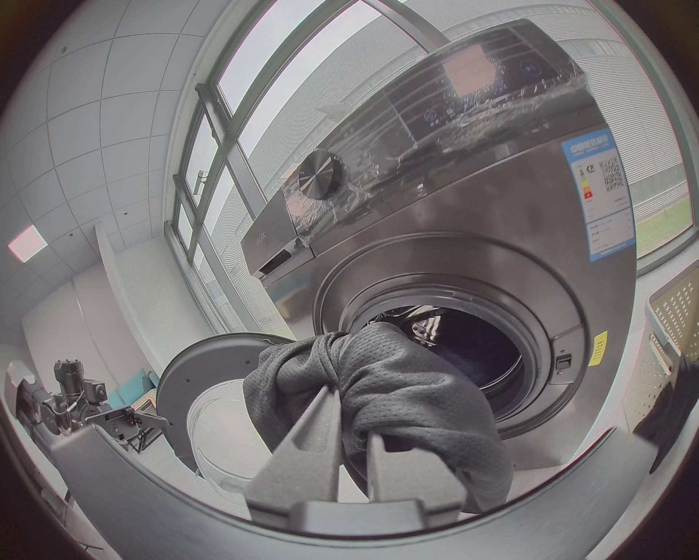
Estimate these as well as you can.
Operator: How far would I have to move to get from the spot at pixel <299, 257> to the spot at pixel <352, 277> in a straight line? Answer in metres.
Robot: 0.09
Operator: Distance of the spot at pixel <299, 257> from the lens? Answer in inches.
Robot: 12
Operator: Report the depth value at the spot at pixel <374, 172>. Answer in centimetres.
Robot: 17
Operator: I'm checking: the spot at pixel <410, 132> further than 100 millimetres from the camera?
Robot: Yes
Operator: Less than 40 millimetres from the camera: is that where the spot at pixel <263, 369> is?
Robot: No
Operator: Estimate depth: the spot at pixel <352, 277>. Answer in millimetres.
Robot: 264
